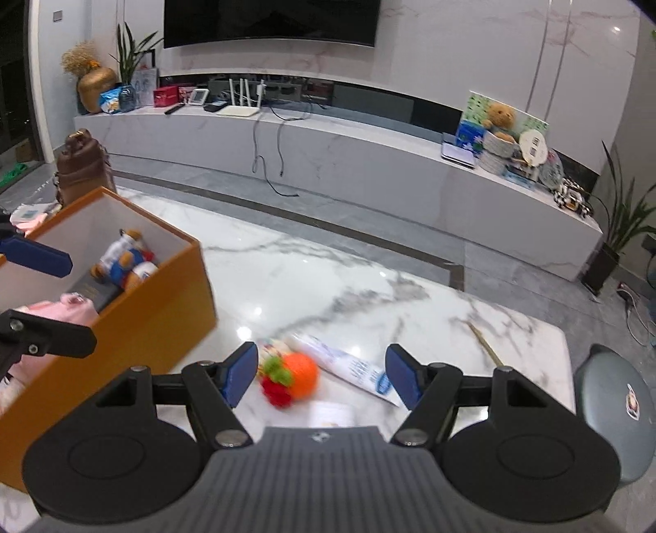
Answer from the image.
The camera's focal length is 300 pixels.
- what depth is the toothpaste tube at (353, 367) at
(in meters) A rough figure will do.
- From the lens, the toothpaste tube at (353, 367) is about 0.29m away.
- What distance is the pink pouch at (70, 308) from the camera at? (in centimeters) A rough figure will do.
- The pink pouch at (70, 308) sits 22cm from the camera.
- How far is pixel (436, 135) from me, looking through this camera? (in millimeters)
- The depth of pixel (436, 135) is 1309mm.
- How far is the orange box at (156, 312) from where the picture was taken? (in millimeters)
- The orange box at (156, 312) appears at a camera distance of 229mm.
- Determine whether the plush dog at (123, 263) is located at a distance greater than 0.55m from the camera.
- Nope.
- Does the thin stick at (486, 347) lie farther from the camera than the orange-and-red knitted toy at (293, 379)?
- Yep.
